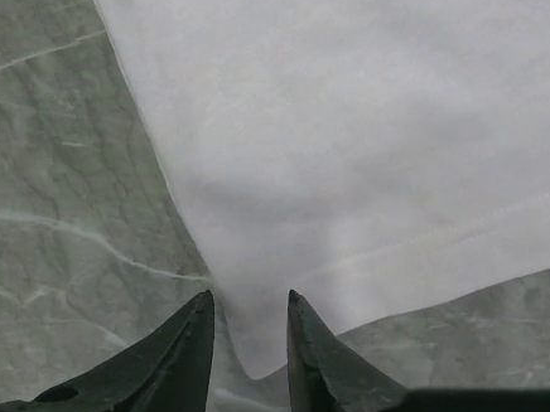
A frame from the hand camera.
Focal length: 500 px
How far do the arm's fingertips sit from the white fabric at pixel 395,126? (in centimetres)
6.7 cm
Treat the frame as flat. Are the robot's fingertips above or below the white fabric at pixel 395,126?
below
